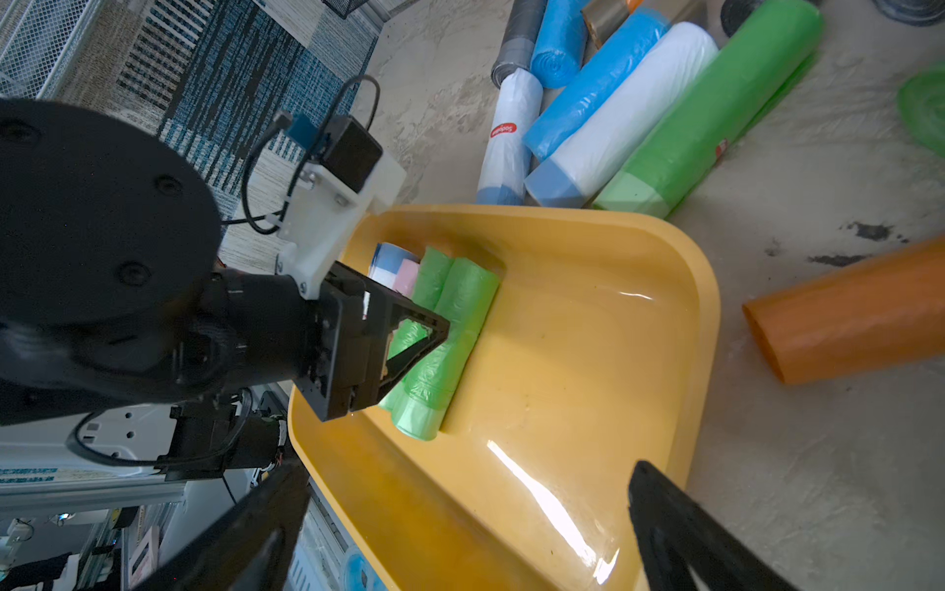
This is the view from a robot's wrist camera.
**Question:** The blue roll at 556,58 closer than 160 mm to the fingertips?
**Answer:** No.

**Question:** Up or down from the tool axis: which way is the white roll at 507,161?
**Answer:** Up.

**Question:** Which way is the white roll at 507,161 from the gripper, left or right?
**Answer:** Right.

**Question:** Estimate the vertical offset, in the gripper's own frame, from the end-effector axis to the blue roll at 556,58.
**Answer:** Up 134 mm.

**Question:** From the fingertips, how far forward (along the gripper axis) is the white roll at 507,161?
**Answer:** 265 mm.

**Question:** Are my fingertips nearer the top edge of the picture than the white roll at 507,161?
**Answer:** No.

